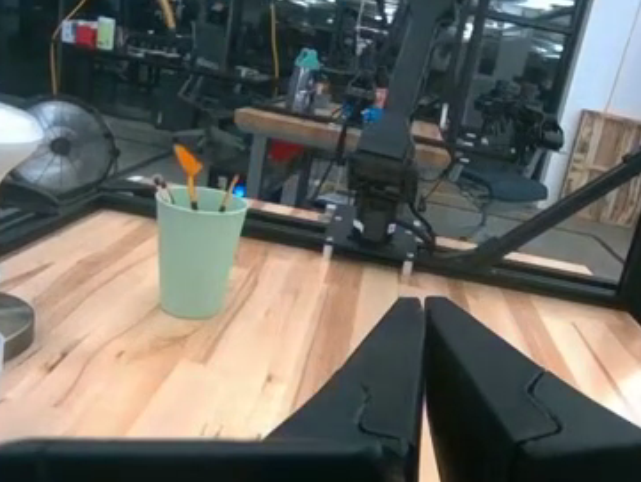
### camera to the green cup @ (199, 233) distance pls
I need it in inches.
19.4 inches.

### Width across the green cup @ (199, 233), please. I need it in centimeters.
6.6 centimeters.

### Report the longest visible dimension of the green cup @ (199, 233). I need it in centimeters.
12.3 centimeters.

